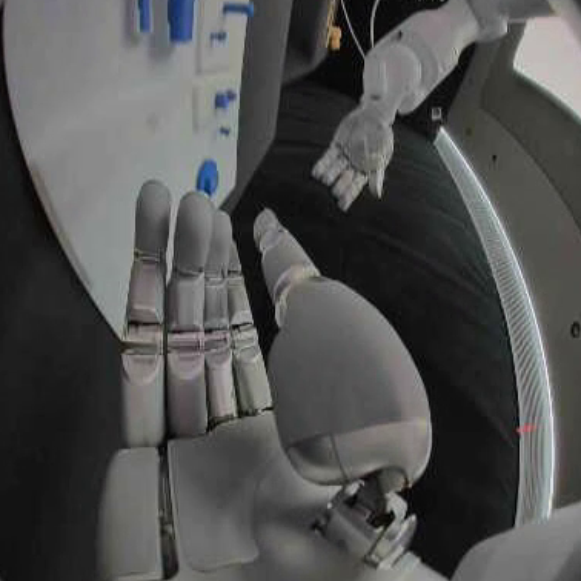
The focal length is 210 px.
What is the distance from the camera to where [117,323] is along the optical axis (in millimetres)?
193

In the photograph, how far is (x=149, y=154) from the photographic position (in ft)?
0.569

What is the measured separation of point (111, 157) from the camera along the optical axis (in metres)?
0.121

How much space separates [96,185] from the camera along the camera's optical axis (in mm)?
114

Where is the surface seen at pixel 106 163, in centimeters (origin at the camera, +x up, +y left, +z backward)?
(8.9, 15.5, -11.8)

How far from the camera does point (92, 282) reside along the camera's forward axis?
0.139 metres

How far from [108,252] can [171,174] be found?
0.414 feet

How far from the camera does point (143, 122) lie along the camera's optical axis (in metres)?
0.148

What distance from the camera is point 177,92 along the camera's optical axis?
18.1 cm

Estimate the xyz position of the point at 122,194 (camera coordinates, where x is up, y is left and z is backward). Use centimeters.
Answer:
(7.6, 16.1, -14.9)

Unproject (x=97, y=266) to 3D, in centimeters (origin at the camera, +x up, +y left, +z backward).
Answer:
(1.9, 18.1, -14.0)

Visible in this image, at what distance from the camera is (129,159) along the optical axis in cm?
14.5

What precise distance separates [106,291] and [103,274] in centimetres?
1.9

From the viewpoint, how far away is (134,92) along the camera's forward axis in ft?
0.400
